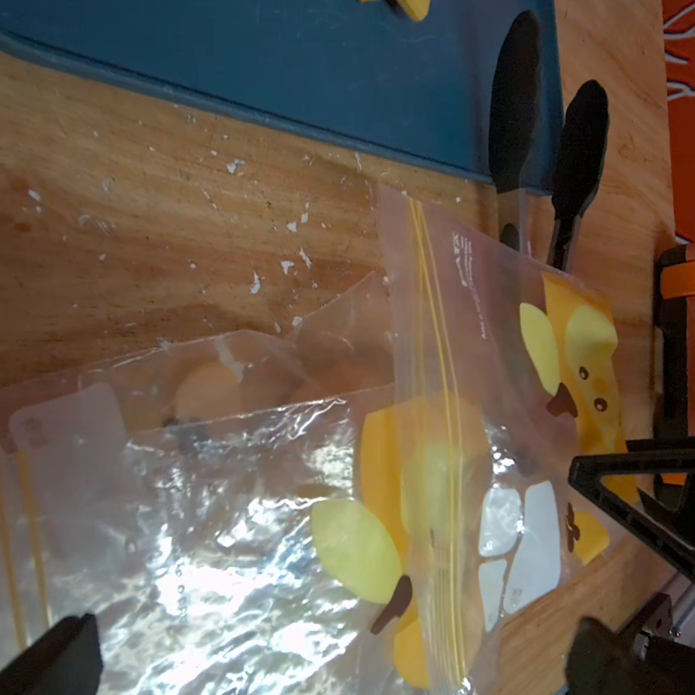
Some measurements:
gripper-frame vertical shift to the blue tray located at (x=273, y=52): up: 11.4 centimetres
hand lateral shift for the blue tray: left: 2.5 centimetres
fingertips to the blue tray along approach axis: 16.3 centimetres
